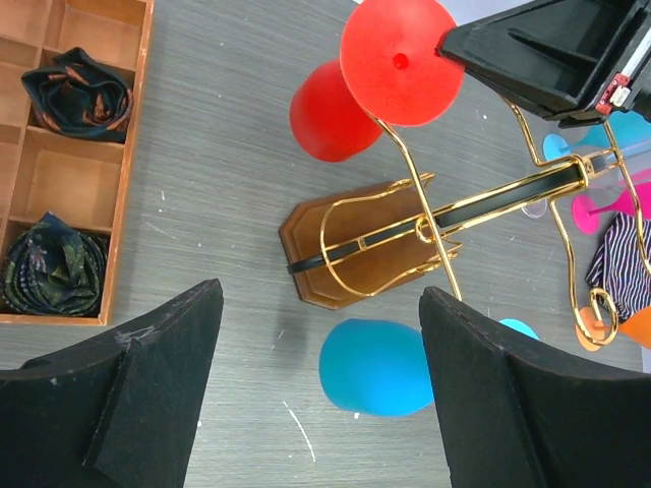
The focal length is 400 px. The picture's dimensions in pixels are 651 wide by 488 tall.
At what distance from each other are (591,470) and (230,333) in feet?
1.356

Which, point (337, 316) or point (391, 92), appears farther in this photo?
point (337, 316)

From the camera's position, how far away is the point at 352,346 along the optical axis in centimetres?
32.8

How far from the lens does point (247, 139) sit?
1.606 feet

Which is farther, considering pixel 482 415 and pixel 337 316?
pixel 337 316

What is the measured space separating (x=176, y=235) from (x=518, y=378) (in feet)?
1.360

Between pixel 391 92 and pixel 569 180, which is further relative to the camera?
pixel 569 180

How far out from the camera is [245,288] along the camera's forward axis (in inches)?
17.97

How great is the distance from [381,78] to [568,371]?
19.2cm

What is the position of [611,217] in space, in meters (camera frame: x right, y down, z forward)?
(0.550, -0.056, 0.757)

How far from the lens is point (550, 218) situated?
0.689 m

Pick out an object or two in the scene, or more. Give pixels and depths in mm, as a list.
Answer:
- wooden tray (127, 203): 415 mm
- rack (356, 239): 484 mm

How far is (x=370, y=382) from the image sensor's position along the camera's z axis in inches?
12.03

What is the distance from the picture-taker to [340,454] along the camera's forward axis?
0.466 m

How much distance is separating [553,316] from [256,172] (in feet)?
1.737

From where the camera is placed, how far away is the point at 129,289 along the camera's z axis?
1.340 feet

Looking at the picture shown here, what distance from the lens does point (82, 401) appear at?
0.064m

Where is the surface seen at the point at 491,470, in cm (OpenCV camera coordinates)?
(3.6, 4.9, 8.7)
